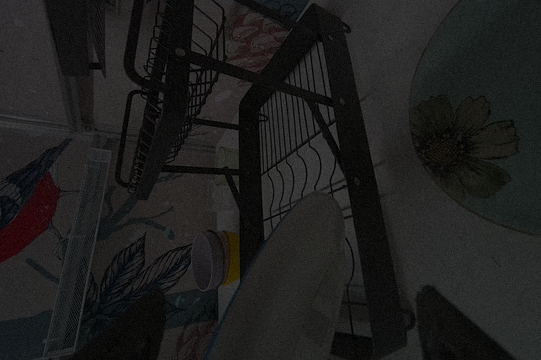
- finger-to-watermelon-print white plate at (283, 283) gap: 0.8 inches
